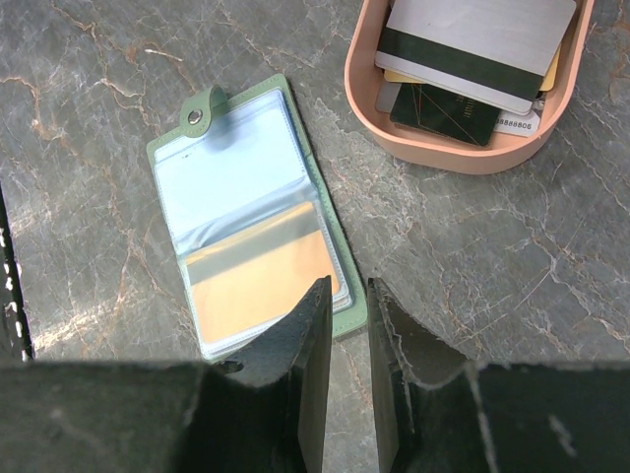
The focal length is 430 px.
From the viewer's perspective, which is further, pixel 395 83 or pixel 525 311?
pixel 395 83

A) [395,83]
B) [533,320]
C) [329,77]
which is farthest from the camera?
[329,77]

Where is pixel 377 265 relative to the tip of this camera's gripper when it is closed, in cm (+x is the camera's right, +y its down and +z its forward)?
(2.2, -0.2, 7.9)

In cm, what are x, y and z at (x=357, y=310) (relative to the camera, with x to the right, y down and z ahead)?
(2.3, 3.9, 22.0)

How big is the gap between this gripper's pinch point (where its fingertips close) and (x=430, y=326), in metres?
0.086

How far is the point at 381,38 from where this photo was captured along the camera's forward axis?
22.4 cm

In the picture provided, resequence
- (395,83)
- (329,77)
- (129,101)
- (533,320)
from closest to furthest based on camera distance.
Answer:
1. (533,320)
2. (395,83)
3. (329,77)
4. (129,101)

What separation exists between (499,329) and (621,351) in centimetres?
5.4

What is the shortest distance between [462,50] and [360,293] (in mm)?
134

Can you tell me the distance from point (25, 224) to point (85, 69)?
120 millimetres

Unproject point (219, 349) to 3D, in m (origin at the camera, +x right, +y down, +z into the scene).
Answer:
(-0.053, 0.063, 0.243)

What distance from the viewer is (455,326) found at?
0.210 metres

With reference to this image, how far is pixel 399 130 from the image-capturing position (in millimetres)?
227

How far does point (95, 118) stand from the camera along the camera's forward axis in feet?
1.032

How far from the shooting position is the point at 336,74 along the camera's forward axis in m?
0.252

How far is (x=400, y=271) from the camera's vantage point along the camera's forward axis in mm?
223

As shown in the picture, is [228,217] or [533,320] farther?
[228,217]

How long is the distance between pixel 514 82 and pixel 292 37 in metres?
0.138

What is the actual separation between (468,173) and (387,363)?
0.160 m

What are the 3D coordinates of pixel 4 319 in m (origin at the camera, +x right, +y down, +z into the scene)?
(-0.217, 0.059, 0.318)

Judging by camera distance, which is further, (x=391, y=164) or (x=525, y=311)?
(x=391, y=164)

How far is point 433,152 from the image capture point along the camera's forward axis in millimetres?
195

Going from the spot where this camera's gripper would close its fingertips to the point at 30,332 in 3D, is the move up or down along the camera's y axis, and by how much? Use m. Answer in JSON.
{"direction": "down", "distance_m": 0.049}

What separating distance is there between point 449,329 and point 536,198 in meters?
0.079

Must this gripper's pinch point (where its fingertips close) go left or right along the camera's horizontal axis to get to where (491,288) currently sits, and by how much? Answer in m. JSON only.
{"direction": "right", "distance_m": 0.076}

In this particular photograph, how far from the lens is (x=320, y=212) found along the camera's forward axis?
234 millimetres

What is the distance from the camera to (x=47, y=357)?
0.300 m
